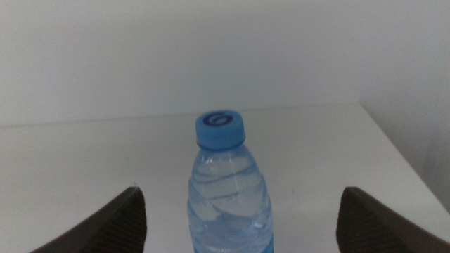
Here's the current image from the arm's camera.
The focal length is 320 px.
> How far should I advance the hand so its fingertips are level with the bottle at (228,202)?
7.6cm
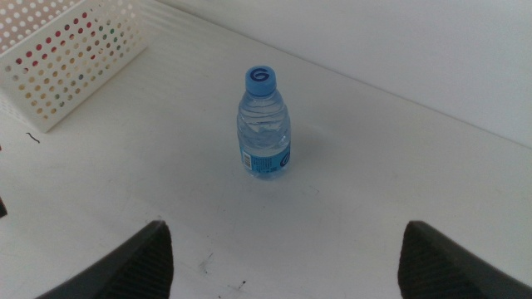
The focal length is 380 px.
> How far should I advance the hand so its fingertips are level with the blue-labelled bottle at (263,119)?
29.0cm
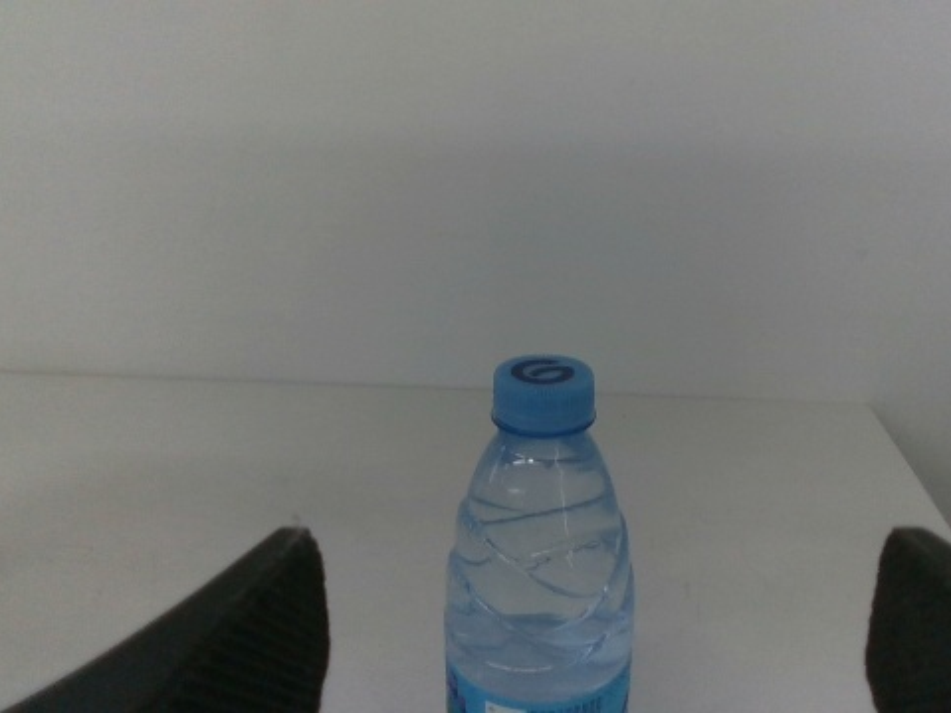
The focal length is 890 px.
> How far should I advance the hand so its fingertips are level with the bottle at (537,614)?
12.6cm
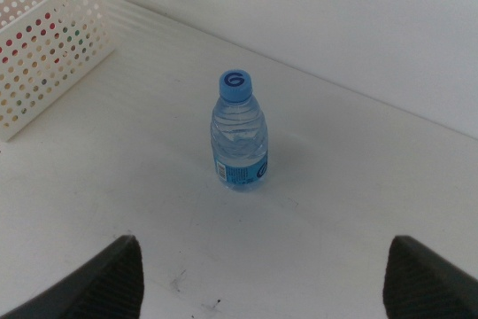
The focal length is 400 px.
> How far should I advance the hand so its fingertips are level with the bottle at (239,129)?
29.1cm
